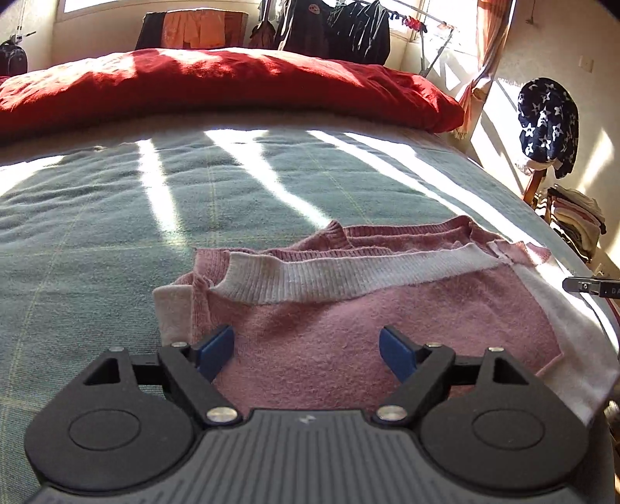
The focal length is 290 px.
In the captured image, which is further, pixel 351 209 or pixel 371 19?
pixel 371 19

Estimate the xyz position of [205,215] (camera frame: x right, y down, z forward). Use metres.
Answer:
(-0.099, -0.046, 0.267)

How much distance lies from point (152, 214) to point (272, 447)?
270 mm

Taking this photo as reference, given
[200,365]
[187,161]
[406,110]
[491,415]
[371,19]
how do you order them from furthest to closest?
[371,19] > [406,110] > [187,161] > [200,365] > [491,415]

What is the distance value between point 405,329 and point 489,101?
6.592 feet

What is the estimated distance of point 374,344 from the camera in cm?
17.0

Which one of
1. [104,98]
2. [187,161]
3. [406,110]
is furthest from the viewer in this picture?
[406,110]

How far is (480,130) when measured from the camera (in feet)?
5.07

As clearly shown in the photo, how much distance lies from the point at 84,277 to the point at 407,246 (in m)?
0.29

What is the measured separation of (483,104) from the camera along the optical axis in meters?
1.47

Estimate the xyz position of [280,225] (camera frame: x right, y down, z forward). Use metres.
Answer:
(-0.025, -0.035, 0.274)

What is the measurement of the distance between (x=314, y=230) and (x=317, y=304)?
10.3cm

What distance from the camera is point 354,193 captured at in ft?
1.16

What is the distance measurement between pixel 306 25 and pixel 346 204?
4.483ft

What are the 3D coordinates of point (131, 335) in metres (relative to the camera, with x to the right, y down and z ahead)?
(-0.114, 0.047, 0.159)

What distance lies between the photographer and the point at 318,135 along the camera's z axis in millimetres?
517

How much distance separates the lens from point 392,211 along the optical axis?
334 millimetres

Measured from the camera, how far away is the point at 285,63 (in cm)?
59.0

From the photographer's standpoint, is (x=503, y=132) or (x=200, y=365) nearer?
(x=200, y=365)

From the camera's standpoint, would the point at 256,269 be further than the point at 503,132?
No

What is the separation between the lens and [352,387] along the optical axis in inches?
5.78

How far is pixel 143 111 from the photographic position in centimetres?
48.4

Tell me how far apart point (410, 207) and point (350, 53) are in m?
1.86
